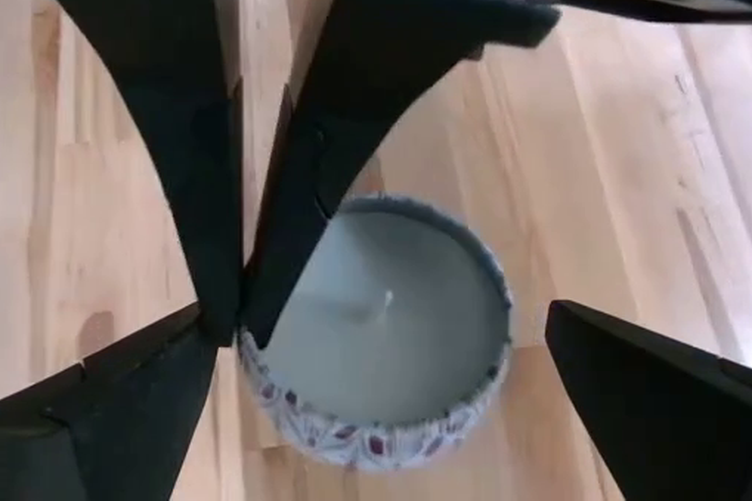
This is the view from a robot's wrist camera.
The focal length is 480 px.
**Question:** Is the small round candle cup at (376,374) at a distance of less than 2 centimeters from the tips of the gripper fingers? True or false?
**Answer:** false

